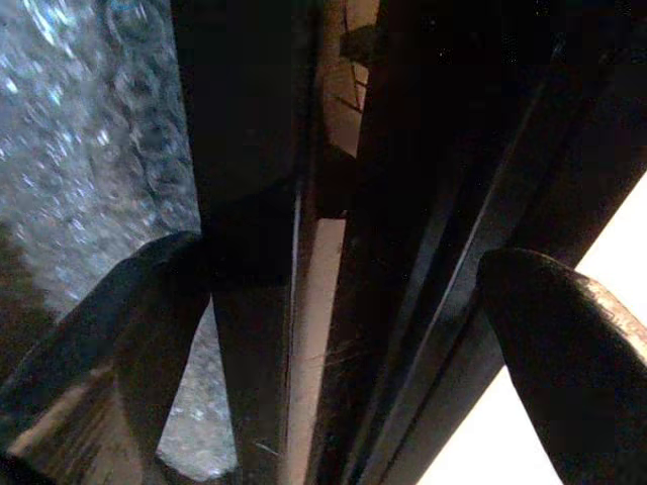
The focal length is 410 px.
How far does the camera sit from the spot at pixel (388, 437)? Tell me briefly.
Somewhere near 6.3 in.
How far does the camera sit from the spot at pixel (246, 233)? Tell me briefly.
Somewhere near 3.2 in.
How far does the camera sit from the spot at pixel (129, 438)? Tell me briefly.
Somewhere near 2.4 in.
How far does the camera sit from the spot at pixel (150, 56)? Tell me briefly.
Somewhere near 2.9 in.
How far does the camera sit from the spot at pixel (584, 277)? Tell me briefly.
Somewhere near 2.9 in.
How far does the camera sit from the spot at pixel (447, 182)? Tell me briefly.
Somewhere near 3.8 in.
